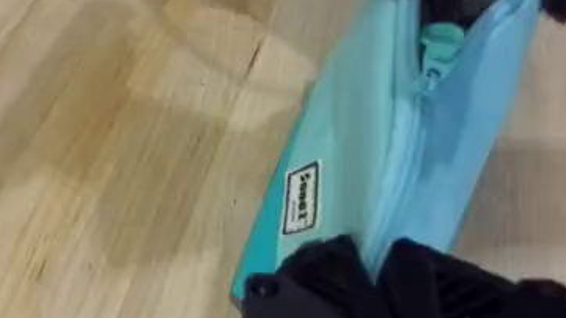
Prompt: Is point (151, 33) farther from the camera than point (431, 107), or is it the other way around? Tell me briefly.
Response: Point (151, 33) is the farther one.

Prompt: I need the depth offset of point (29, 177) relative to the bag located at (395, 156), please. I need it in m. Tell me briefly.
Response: 0.058 m, approximately.

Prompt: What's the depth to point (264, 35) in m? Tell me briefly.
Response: About 0.363 m.

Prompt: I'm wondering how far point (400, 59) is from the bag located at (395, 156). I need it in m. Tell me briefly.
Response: Estimated: 0.043 m.

